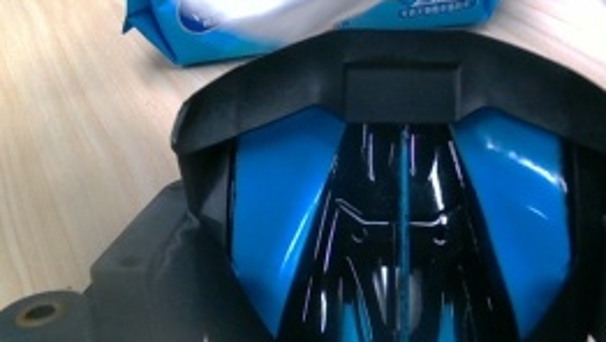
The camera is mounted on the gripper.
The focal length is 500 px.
From where this photo was taken, how far away is the spot at pixel (341, 112)?
A: 20 cm
B: 5 cm
C: 12 cm
D: 7 cm
D: 7 cm
From where this photo was taken, how far away is the spot at pixel (54, 283)?
A: 5 cm
B: 23 cm
C: 14 cm
D: 9 cm
B: 23 cm
From where this photo was taken, how far away is the spot at pixel (331, 119)?
A: 4 cm
B: 2 cm
C: 8 cm
D: 1 cm
C: 8 cm
From where this photo was taken, how far away is the spot at pixel (211, 243)?
A: 8 cm
B: 4 cm
A: 8 cm
From where this photo was taken, how far away is the spot at pixel (260, 91)?
A: 5 cm
B: 8 cm
B: 8 cm
From where this photo was taken, how far away is the spot at pixel (324, 86)?
A: 4 cm
B: 2 cm
C: 7 cm
D: 14 cm
C: 7 cm
From where this photo was taken, how far away is the spot at pixel (153, 160)?
A: 13 cm
B: 52 cm
C: 27 cm
C: 27 cm
